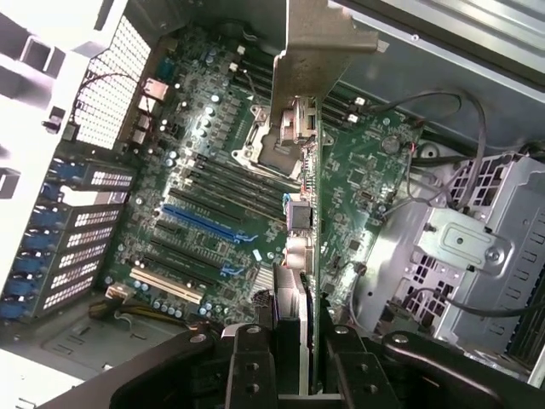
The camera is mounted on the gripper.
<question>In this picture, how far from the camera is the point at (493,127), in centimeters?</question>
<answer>32.9 cm</answer>
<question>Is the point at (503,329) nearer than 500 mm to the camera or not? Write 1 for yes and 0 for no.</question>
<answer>1</answer>
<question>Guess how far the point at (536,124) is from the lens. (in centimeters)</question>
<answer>28.9 cm</answer>
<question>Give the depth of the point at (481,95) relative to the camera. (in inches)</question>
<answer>10.9 in</answer>
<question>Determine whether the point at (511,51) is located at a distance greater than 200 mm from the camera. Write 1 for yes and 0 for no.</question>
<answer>1</answer>
